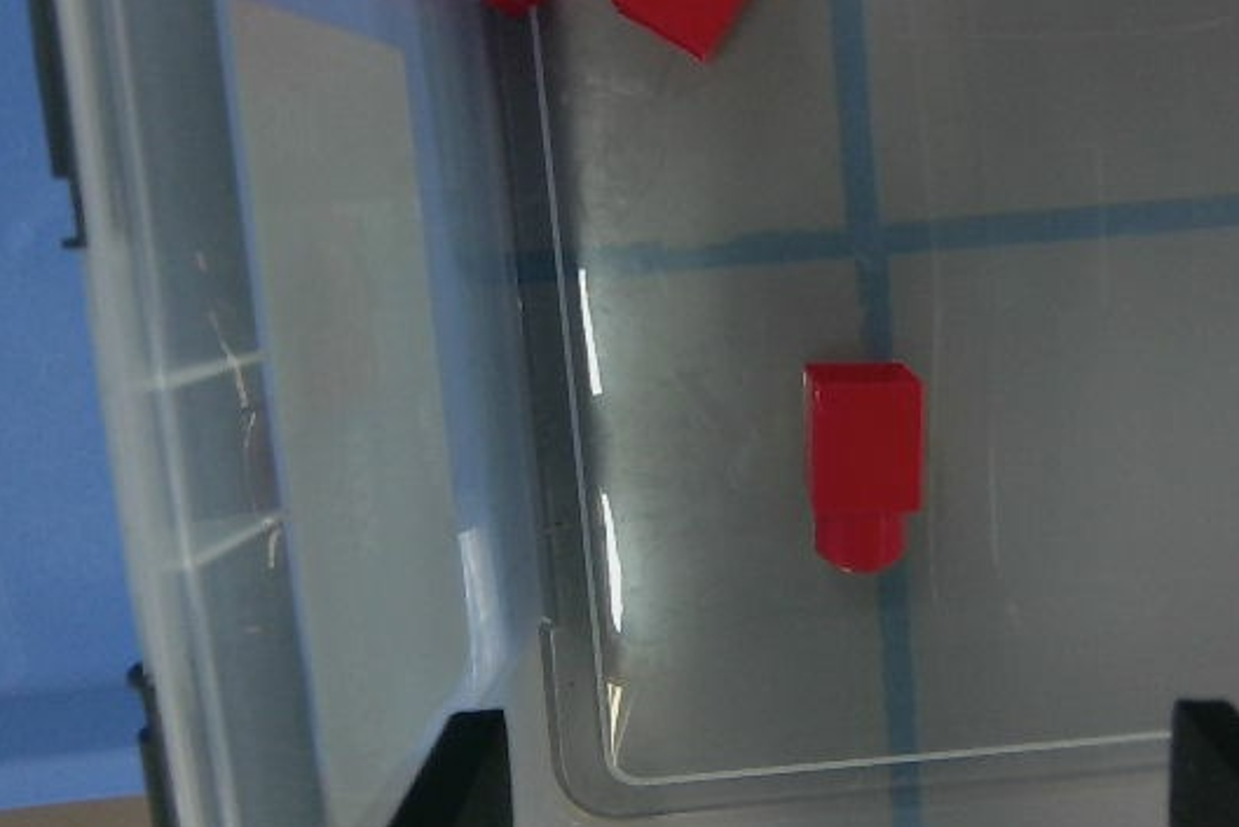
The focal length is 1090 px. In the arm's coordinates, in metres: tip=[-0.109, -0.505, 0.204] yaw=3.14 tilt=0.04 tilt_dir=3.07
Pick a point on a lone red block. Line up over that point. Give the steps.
Lone red block: pixel (865, 458)
Spot straight below the gripper: (769, 457)
Offset right in the picture ~ 0.025 m
Offset up in the picture ~ 0.008 m
Picture right, in the arm's axes = (cos(yaw), sin(yaw)) = (cos(3.14), sin(3.14)) = (-1.000, 0.002)
Picture up, in the arm's axes = (-sin(yaw), cos(yaw)) = (-0.002, -1.000)
Move = offset right * picture right + offset up * picture up = 0.025 * (-1.000, 0.002) + 0.008 * (-0.002, -1.000) = (-0.025, -0.008) m
Goal = tip + move = (-0.109, -0.505) + (-0.025, -0.008) = (-0.134, -0.513) m
Length of the move = sqrt((-0.025)**2 + (-0.008)**2) = 0.026 m
Lined up to begin with (within 0.02 m)? 0.026 >= 0.02, so no
